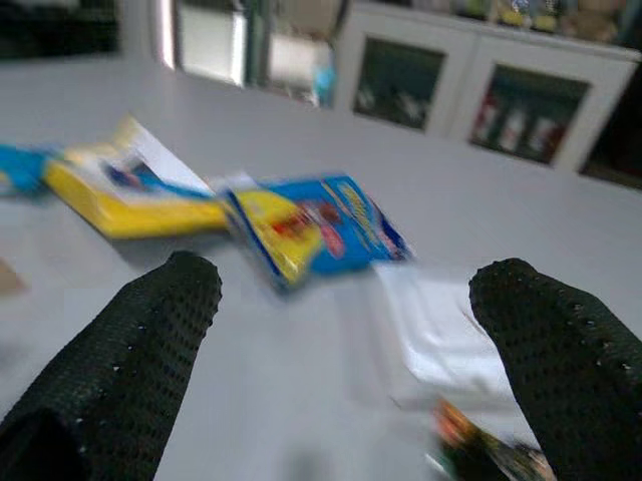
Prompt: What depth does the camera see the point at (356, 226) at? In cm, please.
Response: About 33.8 centimeters.

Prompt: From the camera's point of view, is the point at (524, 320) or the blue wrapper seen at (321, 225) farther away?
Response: The blue wrapper seen at (321, 225).

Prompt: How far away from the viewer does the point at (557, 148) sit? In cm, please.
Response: About 103.1 centimeters.

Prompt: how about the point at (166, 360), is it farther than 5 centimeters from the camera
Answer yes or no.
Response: Yes.

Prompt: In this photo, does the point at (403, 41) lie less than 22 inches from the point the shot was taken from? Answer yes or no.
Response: No.

